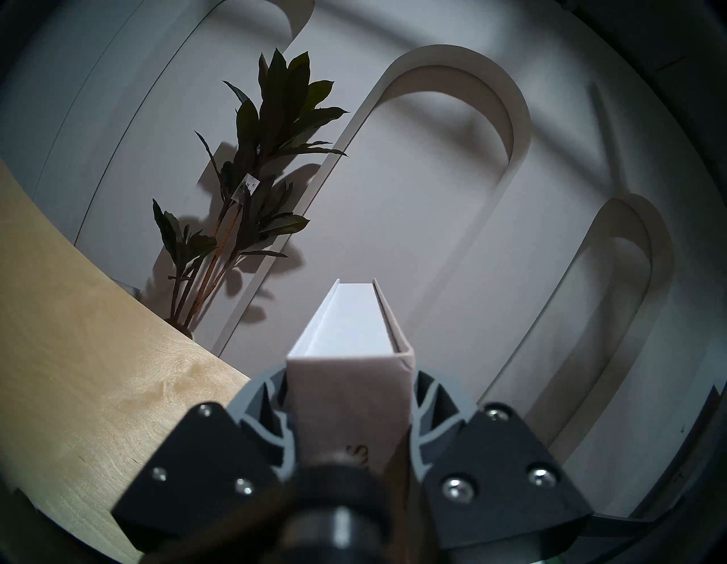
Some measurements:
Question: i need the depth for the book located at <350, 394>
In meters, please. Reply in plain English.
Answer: The depth is 0.08 meters.

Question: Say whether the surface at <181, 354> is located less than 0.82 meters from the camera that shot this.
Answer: yep

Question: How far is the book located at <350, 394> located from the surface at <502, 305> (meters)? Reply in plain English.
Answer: roughly 1.43 meters

